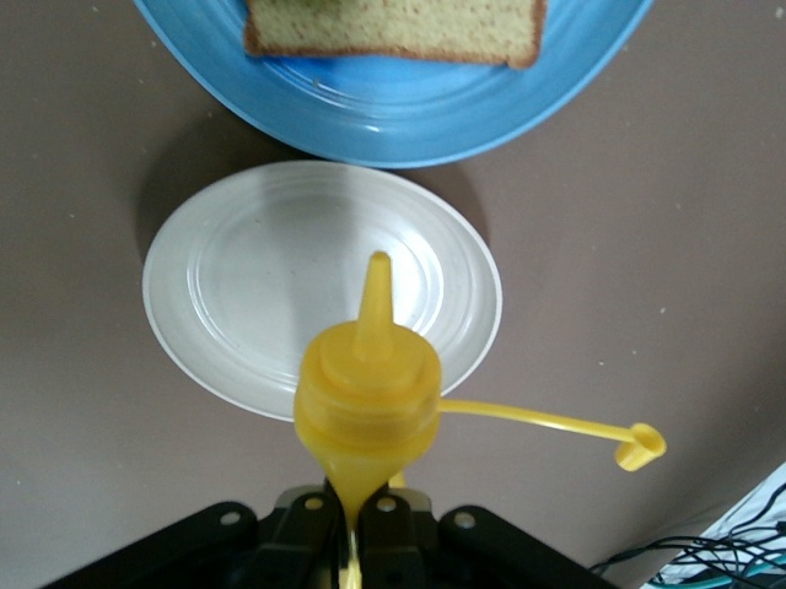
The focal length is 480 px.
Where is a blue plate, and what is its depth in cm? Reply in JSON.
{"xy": [366, 111], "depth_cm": 21.4}
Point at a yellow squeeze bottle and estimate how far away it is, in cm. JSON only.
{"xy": [366, 398], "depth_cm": 11.9}
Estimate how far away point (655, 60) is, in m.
0.214
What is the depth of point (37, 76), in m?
0.205
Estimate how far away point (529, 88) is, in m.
0.201
